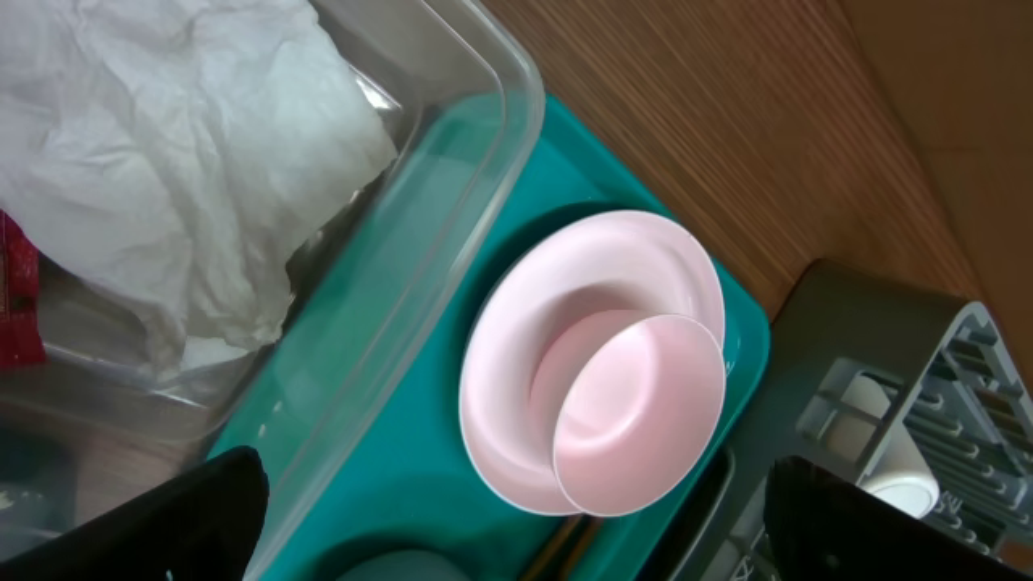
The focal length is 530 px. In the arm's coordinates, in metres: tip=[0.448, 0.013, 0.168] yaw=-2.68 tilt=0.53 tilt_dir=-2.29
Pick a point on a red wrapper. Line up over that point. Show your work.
Red wrapper: pixel (26, 281)
Spot straight below the gripper: (349, 289)
Gap right in the image ≈ -0.106 m
Gap up in the image ≈ 0.012 m
Image right, in the arm's axes = (cos(yaw), sin(yaw)) = (cos(-2.68), sin(-2.68)) = (-0.895, -0.445)
Image up, in the arm's axes = (-sin(yaw), cos(yaw)) = (0.445, -0.895)
Move = gap right × image right + gap up × image up = -0.106 × (-0.895, -0.445) + 0.012 × (0.445, -0.895) = (0.100, 0.036) m
Goal = tip + move = (0.448, 0.013) + (0.100, 0.036) = (0.548, 0.049) m
Length of the move = √(0.100² + 0.036²) = 0.106 m
Lined up already (within 0.02 m)? 0.106 ≥ 0.02, so no
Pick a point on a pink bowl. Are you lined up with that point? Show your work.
Pink bowl: pixel (639, 410)
Spot straight below the gripper: (349, 289)
Gap right in the image ≈ 0.180 m
Gap up in the image ≈ -0.106 m
Image right, in the arm's axes = (cos(yaw), sin(yaw)) = (cos(-2.68), sin(-2.68)) = (-0.895, -0.445)
Image up, in the arm's axes = (-sin(yaw), cos(yaw)) = (0.445, -0.895)
Move = gap right × image right + gap up × image up = 0.180 × (-0.895, -0.445) + (-0.106) × (0.445, -0.895) = (-0.208, 0.015) m
Goal = tip + move = (0.448, 0.013) + (-0.208, 0.015) = (0.240, 0.028) m
Length of the move = √((-0.208)² + 0.015²) = 0.209 m
Lined up (within 0.02 m)? 0.209 ≥ 0.02, so no
